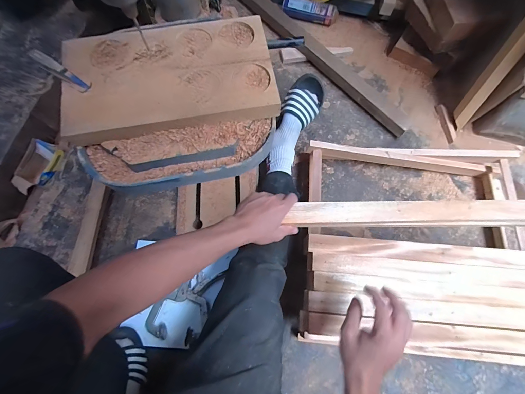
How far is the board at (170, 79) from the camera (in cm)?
33.9
